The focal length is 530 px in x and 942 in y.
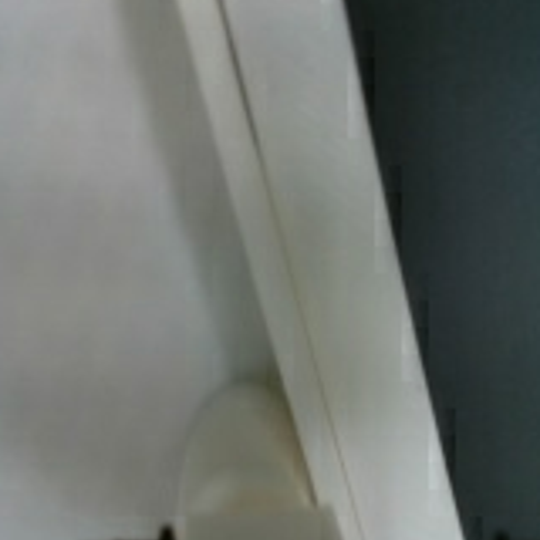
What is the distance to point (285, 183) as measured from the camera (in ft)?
0.342

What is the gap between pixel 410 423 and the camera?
0.114 metres

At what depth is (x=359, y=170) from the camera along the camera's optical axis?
4.13 inches

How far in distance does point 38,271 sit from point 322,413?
2.74 inches

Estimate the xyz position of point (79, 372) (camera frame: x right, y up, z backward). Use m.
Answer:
(-0.047, -0.014, -0.133)

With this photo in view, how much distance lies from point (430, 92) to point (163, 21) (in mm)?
65

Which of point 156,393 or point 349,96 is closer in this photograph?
point 349,96

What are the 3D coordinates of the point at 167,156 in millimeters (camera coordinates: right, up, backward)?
(-24, 15, -127)

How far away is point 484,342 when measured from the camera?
0.143 metres

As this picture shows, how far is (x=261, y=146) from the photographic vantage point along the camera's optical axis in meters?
0.103

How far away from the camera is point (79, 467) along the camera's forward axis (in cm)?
13.7

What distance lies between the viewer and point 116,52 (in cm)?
12.3

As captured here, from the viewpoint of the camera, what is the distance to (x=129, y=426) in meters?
0.136

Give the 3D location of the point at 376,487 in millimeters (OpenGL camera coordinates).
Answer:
(23, -27, -115)

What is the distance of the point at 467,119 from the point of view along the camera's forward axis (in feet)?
0.439

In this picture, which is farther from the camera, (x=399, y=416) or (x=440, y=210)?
(x=440, y=210)

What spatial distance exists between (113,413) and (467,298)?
94mm

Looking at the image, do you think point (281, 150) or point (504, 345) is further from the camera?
point (504, 345)

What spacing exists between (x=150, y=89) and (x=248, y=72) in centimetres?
3.3

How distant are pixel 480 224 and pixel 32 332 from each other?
0.114m

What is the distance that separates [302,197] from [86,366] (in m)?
0.062
